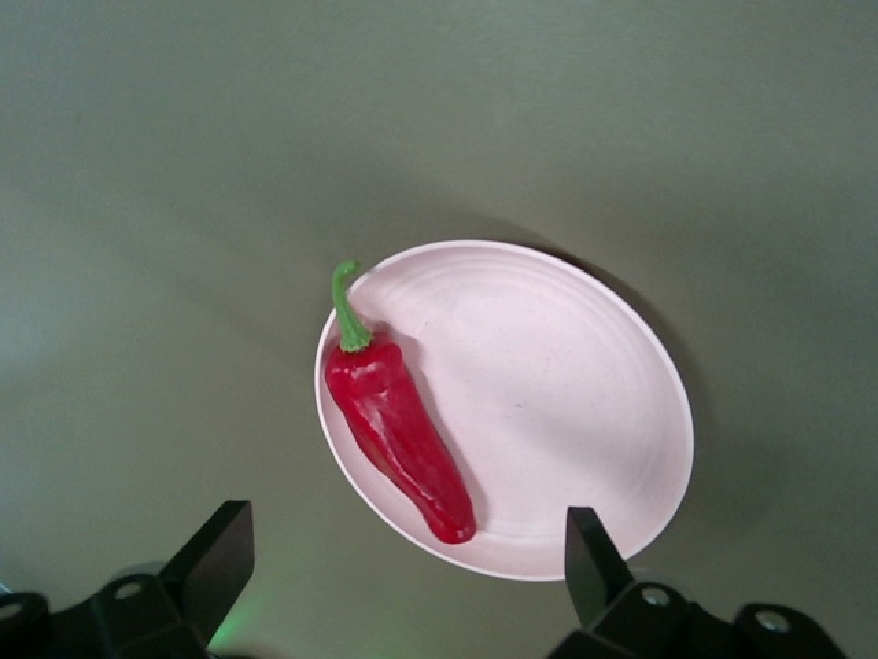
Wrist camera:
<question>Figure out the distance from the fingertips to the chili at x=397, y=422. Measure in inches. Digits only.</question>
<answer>4.6</answer>
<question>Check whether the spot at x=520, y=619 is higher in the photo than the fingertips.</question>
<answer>no</answer>
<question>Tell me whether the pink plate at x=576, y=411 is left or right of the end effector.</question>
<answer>right</answer>
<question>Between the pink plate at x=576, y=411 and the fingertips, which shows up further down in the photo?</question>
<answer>the fingertips</answer>
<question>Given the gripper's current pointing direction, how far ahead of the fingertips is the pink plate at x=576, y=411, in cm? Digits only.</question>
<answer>11.0</answer>
